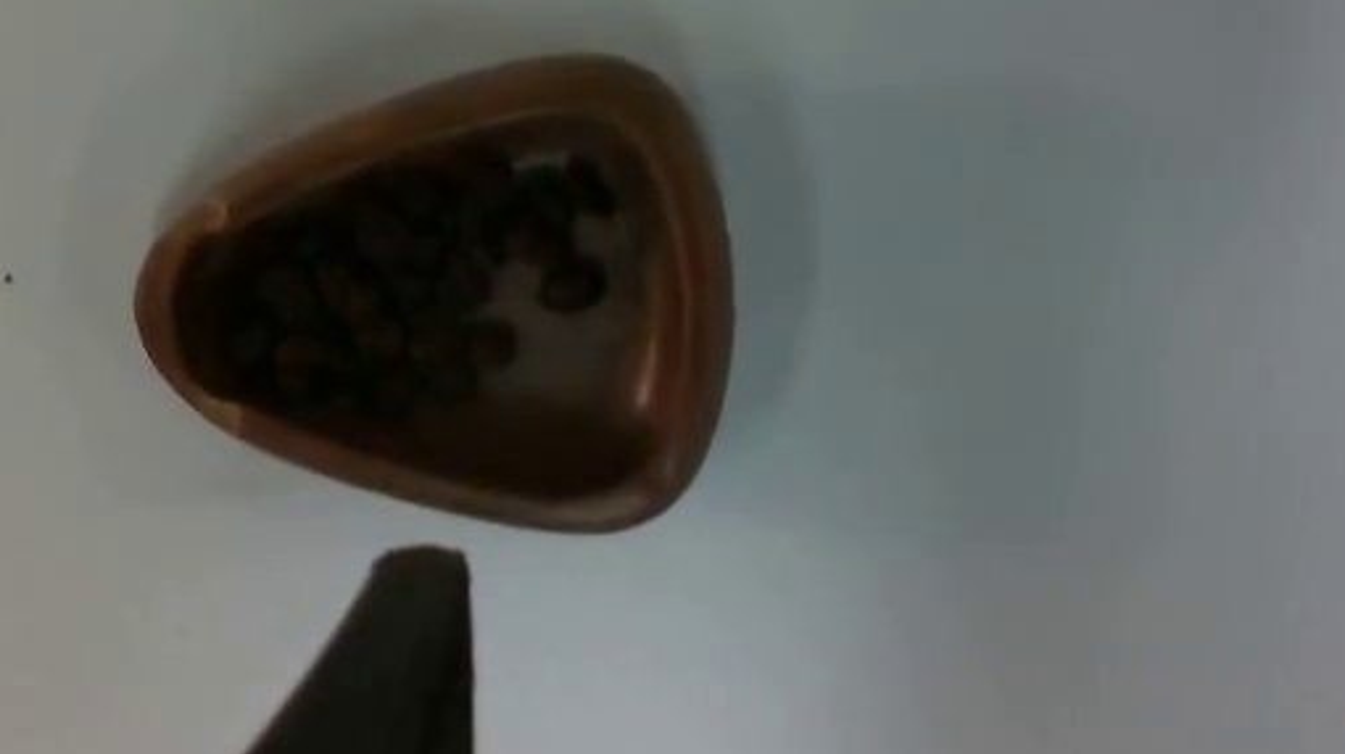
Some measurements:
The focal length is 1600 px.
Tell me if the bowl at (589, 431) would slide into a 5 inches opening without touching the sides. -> yes
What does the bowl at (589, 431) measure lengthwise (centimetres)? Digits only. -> 9.7
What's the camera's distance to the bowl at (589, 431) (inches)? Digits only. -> 10.7
